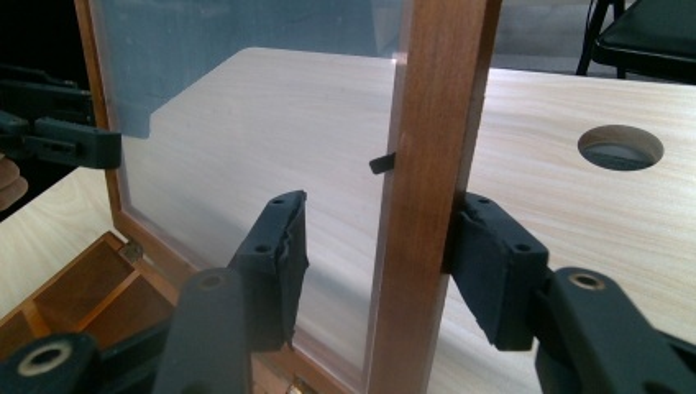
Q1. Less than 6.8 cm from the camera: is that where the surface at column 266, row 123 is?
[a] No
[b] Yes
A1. [a]

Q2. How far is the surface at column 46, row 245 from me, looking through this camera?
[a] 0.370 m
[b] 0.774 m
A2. [a]

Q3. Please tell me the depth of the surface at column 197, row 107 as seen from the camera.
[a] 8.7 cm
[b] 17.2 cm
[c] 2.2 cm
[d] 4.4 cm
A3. [b]

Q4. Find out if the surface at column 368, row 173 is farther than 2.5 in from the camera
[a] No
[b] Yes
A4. [b]

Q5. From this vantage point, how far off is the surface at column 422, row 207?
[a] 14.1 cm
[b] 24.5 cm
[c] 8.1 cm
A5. [c]

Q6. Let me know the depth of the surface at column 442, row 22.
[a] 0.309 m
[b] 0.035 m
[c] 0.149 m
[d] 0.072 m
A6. [d]

